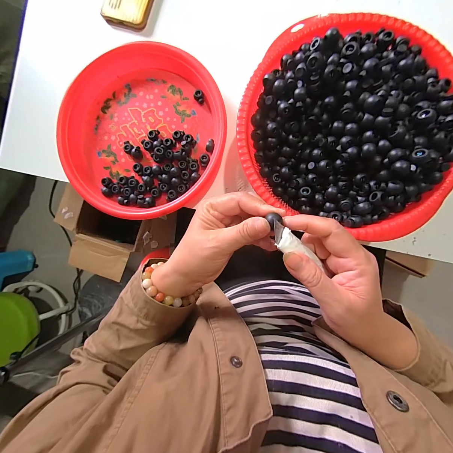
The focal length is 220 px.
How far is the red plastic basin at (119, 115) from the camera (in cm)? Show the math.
Opposite edges: (141, 41), (141, 219)
Real size ~ 27.0 cm
Size in pixels = 219 - 41 = 178 px
Depth = focal length * real size / size in pixels = 220 * 27.0 / 178 = 33.4 cm
